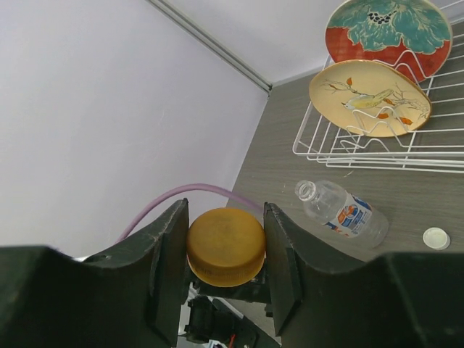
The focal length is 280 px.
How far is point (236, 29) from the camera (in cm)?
86.7
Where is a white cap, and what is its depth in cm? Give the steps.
Pixel: (436, 238)
Opposite edges: (428, 246), (444, 231)
Size in pixels = √((444 − 428)² + (246 − 231)²) = 22 px
True size ≈ 3.1 cm
Depth = focal length × true size ÷ size in pixels = 280 × 3.1 ÷ 22 = 39.5 cm
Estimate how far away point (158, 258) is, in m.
0.085
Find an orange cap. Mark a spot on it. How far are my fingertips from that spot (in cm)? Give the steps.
Where the fingertips would meet: pixel (227, 208), depth ≈ 14.9 cm
Orange cap: pixel (226, 246), depth ≈ 12.8 cm
Ahead = object depth − fingertip depth = 12.8 − 14.9 = -2.1 cm
Right of the fingertips ≈ 0.0 cm
Down from the fingertips ≈ 1.5 cm
Distance = √(ahead² + right² + down²) = √((-2.1)² + 0.0² + 1.5²) = 2.6 cm
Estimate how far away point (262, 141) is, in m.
0.923
